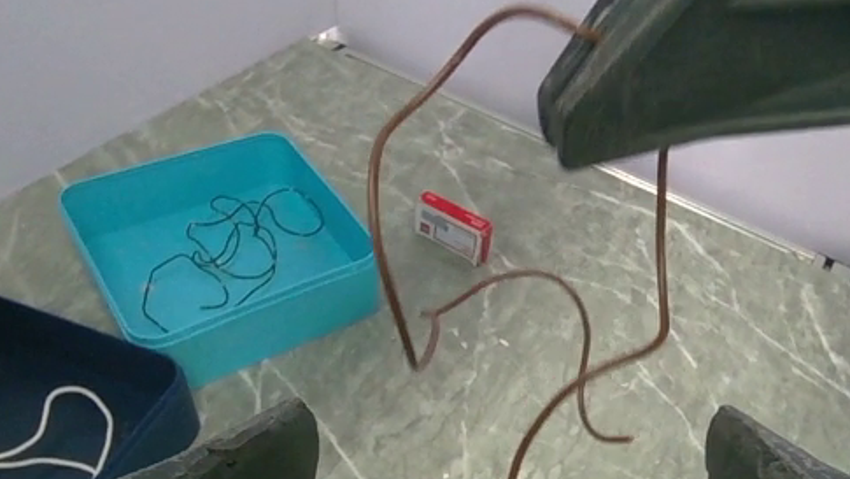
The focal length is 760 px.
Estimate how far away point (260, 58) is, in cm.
82.1
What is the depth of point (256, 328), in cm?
53.3
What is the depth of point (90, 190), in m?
0.580
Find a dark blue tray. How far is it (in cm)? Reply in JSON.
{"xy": [23, 350], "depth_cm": 51.9}
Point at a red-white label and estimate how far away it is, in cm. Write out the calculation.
Position in the image: (446, 225)
Edge pixels: (417, 210), (489, 246)
Size in pixels = sqrt((489 - 417)^2 + (246 - 210)^2) = 80 px
True size ≈ 7.2 cm
Distance from the camera = focal length * true size / size in pixels = 760 * 7.2 / 80 = 68.4 cm
